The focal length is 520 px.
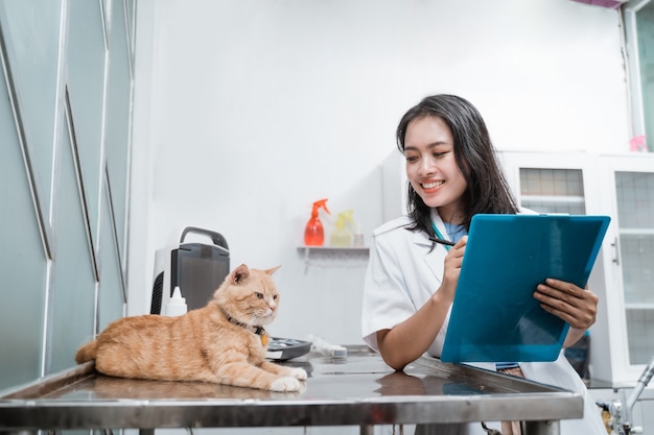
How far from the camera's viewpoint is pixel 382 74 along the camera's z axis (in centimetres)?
307

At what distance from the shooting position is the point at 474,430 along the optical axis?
97 centimetres

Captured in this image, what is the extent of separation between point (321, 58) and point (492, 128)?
1105mm

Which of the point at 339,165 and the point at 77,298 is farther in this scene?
the point at 339,165

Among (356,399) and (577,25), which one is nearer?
(356,399)

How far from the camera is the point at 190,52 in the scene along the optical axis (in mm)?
2877

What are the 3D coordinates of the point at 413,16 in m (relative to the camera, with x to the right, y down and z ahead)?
(0.52, -1.22, 3.15)

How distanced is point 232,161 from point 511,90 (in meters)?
1.75

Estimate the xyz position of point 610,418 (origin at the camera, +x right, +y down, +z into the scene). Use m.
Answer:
(1.11, 0.79, 2.04)

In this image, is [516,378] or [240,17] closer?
[516,378]

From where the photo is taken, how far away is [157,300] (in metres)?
1.59

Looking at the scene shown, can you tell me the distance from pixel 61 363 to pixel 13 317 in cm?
36

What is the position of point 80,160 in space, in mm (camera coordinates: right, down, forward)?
(-698, -163, 1472)

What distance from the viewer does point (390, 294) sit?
1.11 metres

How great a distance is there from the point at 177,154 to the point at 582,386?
2280mm

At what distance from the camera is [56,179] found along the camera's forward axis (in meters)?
1.21

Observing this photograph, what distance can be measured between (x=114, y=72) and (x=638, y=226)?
110 inches

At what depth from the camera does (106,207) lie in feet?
6.51

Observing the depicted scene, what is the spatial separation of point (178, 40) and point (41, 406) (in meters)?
2.68

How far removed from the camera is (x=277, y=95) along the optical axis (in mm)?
2943

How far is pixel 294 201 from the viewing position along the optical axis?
114 inches

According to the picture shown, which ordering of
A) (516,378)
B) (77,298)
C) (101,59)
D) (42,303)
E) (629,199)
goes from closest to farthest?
(516,378) → (42,303) → (77,298) → (101,59) → (629,199)

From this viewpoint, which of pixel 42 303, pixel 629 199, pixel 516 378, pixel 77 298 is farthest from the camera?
pixel 629 199
